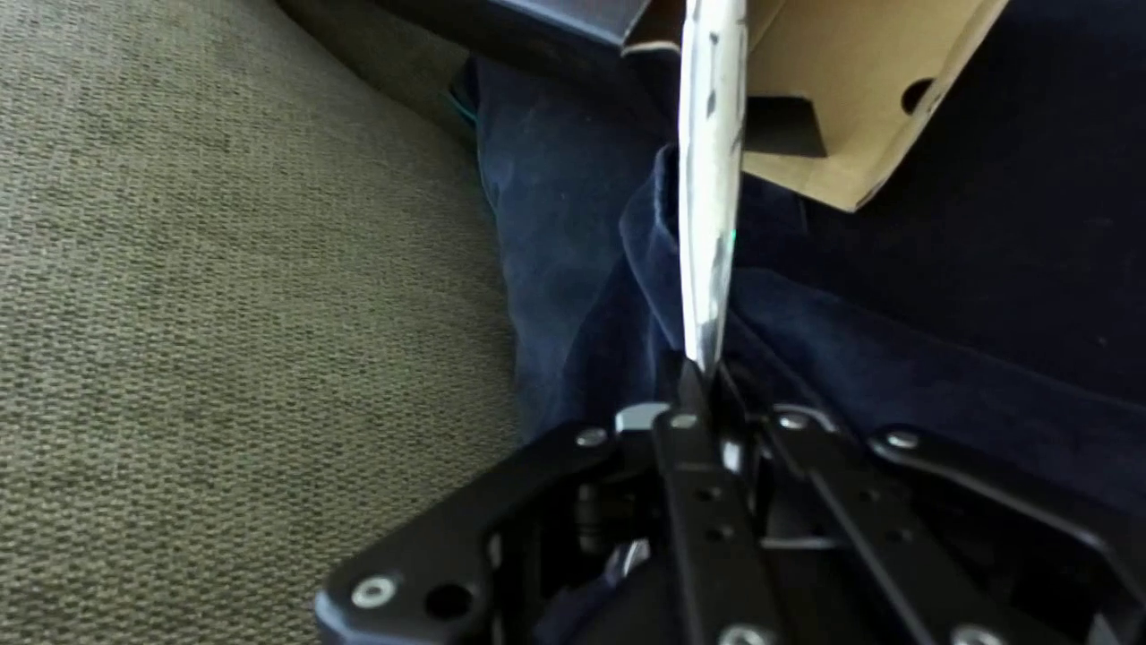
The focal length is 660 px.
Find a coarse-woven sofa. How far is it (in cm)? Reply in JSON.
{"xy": [252, 314], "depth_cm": 23.4}
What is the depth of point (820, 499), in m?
0.098
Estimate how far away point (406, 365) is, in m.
0.259
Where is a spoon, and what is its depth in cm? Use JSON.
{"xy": [712, 170], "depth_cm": 15.0}
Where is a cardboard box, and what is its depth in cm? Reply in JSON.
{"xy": [886, 54], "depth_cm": 21.5}
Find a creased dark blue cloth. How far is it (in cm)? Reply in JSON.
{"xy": [573, 225], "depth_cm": 26.8}
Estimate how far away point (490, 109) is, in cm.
33.9
